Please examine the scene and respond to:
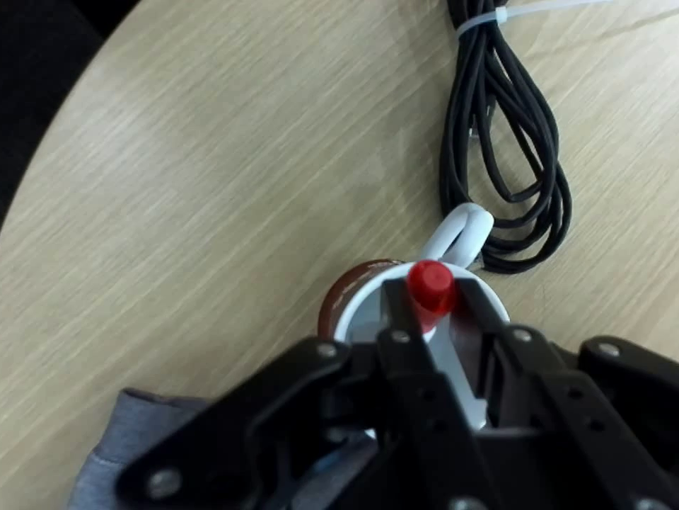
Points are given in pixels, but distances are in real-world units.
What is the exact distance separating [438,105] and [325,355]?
272 mm

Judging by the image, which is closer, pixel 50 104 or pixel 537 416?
pixel 537 416

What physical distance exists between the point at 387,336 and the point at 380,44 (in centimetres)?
26.8

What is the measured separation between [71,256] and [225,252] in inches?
3.71

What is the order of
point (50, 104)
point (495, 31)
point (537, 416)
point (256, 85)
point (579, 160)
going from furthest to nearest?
point (50, 104) → point (579, 160) → point (256, 85) → point (495, 31) → point (537, 416)

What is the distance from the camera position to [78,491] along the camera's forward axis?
307mm

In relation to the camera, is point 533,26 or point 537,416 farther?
point 533,26

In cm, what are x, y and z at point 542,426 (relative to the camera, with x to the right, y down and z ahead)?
(3.8, 3.2, 9.7)

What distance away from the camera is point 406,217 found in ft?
1.14

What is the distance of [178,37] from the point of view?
12.89 inches

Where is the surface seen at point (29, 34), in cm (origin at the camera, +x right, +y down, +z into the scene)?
(-61.8, -43.9, 102.9)

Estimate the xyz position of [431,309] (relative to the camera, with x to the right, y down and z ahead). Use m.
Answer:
(0.029, 0.017, 0.163)

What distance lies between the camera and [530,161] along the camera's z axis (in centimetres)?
34.6

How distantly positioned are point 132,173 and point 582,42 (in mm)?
313

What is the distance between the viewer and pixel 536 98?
31.7 centimetres

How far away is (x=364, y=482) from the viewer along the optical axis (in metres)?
0.09

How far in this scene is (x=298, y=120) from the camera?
0.34 meters

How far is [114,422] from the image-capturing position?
31.2cm

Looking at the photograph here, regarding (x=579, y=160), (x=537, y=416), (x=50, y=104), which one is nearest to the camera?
(x=537, y=416)

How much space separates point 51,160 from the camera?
0.32 m

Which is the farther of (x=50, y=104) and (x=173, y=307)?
(x=50, y=104)

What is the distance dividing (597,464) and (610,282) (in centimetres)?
32.1

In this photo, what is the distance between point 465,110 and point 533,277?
123 millimetres
